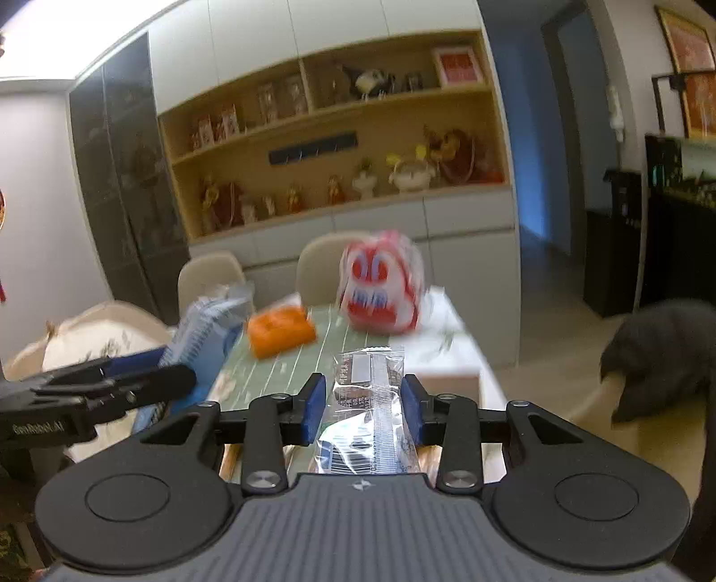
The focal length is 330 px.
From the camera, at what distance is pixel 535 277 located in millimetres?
2615

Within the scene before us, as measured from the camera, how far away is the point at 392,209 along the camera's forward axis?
1.452 metres

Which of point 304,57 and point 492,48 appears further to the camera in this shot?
point 492,48

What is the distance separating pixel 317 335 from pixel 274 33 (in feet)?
4.603

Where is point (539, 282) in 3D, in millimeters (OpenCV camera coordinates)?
(1505, -175, 2533)

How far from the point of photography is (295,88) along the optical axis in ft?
4.681

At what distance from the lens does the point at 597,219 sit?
175.6 centimetres

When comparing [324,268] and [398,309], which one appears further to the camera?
[324,268]

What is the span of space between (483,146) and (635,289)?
1518mm

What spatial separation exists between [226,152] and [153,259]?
780mm

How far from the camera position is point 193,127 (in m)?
1.565

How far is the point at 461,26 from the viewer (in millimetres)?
1040

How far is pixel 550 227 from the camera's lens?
2985 millimetres

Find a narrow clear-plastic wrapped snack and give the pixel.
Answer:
[369,417]

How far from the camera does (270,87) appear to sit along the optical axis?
4.721 feet

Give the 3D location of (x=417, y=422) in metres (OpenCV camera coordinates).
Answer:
(0.017, 0.036, 0.095)

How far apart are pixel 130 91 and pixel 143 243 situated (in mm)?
985

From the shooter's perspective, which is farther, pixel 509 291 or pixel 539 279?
pixel 539 279
